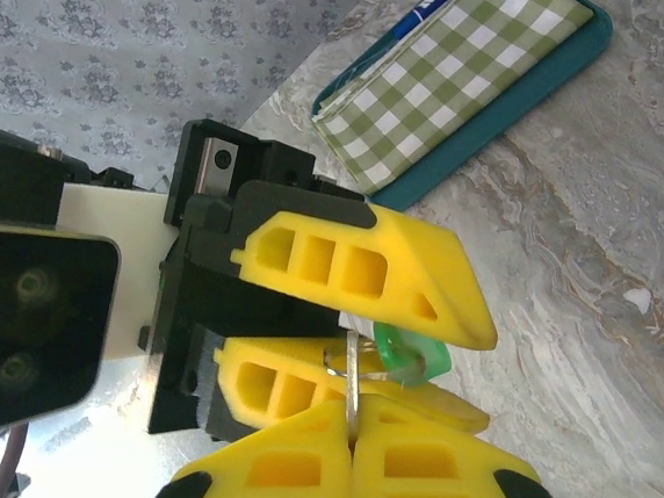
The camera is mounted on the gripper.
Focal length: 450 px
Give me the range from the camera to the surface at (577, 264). 40.4 centimetres
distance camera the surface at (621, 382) 36.2 centimetres
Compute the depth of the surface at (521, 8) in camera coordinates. 49.5 centimetres
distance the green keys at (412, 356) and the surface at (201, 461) 6.0 centimetres
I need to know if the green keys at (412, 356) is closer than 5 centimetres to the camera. No
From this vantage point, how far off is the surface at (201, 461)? 6.8 centimetres
